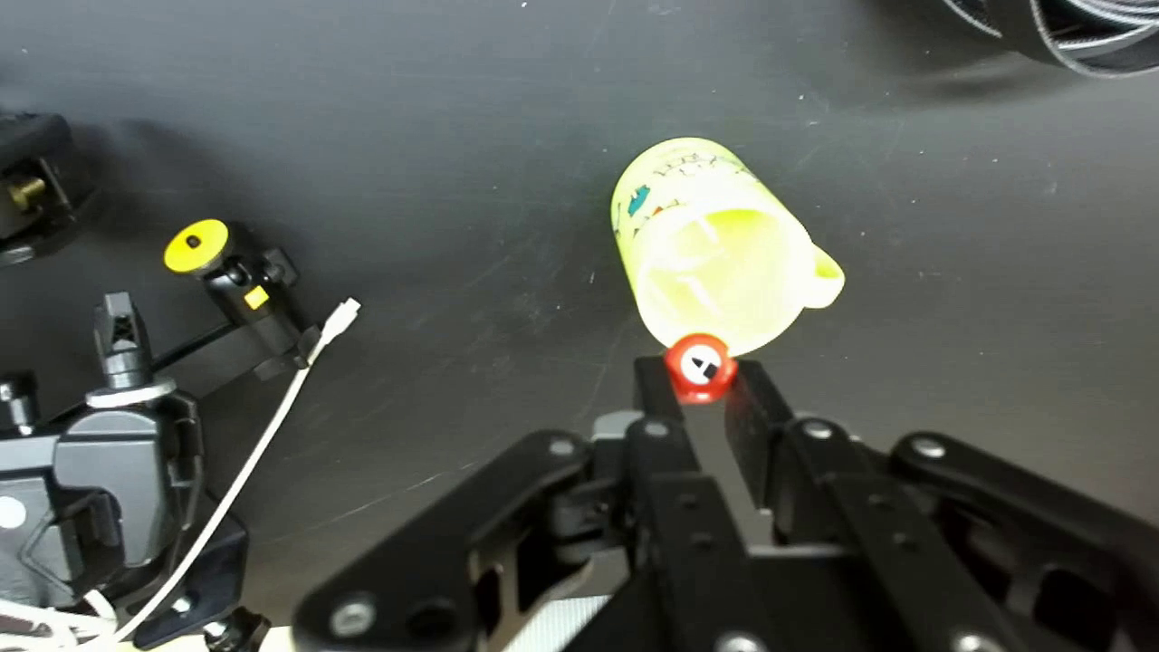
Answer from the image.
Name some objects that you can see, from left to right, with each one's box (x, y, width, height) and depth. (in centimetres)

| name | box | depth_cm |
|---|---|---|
| black clamp | [0, 292, 204, 316] | 30.0 |
| yellow mug | [611, 138, 234, 218] | 38.9 |

